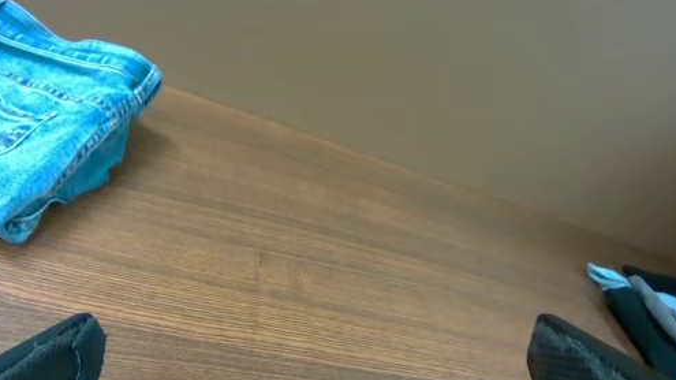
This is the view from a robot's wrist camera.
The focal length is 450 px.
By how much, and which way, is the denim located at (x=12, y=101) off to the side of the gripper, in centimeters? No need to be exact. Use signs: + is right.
-24
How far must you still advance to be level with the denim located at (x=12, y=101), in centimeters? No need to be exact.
26
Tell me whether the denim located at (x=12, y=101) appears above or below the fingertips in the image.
above
